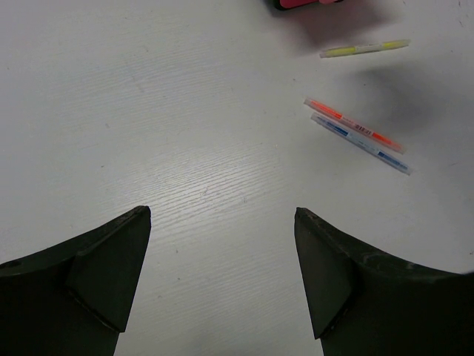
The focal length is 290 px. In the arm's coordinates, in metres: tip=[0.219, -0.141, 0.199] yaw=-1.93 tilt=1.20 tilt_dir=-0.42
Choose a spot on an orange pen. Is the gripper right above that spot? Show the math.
Orange pen: pixel (354, 124)
Where the gripper would land: (200, 247)
Gap right in the image ≈ 0.203 m
Gap up in the image ≈ 0.166 m
Image right, in the arm's axes = (cos(yaw), sin(yaw)) = (cos(-1.93), sin(-1.93)) = (-0.352, -0.936)
Image up, in the arm's axes = (-sin(yaw), cos(yaw)) = (0.936, -0.352)
Move = gap right × image right + gap up × image up = 0.203 × (-0.352, -0.936) + 0.166 × (0.936, -0.352) = (0.084, -0.248) m
Target = tip + move = (0.219, -0.141) + (0.084, -0.248) = (0.303, -0.389) m
Length of the move = √(0.084² + (-0.248)²) = 0.262 m
Lined up (within 0.02 m)? 0.262 ≥ 0.02, so no
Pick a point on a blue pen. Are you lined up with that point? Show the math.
Blue pen: pixel (361, 143)
Where the gripper would land: (200, 247)
Gap right in the image ≈ 0.208 m
Gap up in the image ≈ 0.139 m
Image right, in the arm's axes = (cos(yaw), sin(yaw)) = (cos(-1.93), sin(-1.93)) = (-0.352, -0.936)
Image up, in the arm's axes = (-sin(yaw), cos(yaw)) = (0.936, -0.352)
Move = gap right × image right + gap up × image up = 0.208 × (-0.352, -0.936) + 0.139 × (0.936, -0.352) = (0.057, -0.244) m
Target = tip + move = (0.219, -0.141) + (0.057, -0.244) = (0.276, -0.385) m
Length of the move = √(0.057² + (-0.244)²) = 0.251 m
Lined up (within 0.02 m)? 0.251 ≥ 0.02, so no
